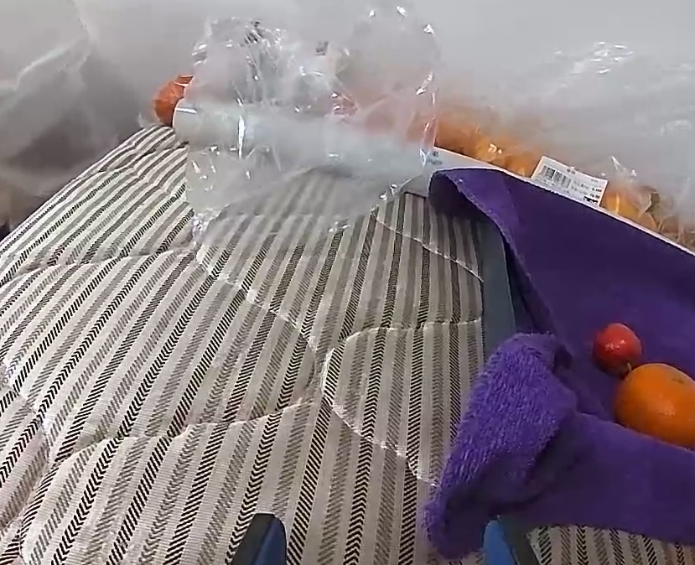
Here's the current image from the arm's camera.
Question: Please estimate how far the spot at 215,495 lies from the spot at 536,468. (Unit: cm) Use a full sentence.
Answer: As the crow flies, the spot at 215,495 to the spot at 536,468 is 9.4 centimetres.

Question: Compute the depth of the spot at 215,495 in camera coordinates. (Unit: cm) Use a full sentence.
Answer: From the lens, the spot at 215,495 is about 13.7 centimetres away.

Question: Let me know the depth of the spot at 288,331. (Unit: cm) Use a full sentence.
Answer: From the lens, the spot at 288,331 is about 20.5 centimetres away.

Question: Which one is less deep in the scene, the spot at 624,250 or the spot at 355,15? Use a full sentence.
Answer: Of the spot at 624,250 and the spot at 355,15, the camera is closer to the spot at 355,15.

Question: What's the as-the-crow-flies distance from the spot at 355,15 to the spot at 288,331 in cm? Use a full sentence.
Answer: The estimated distance from the spot at 288,331 to the spot at 355,15 is 16.8 centimetres.

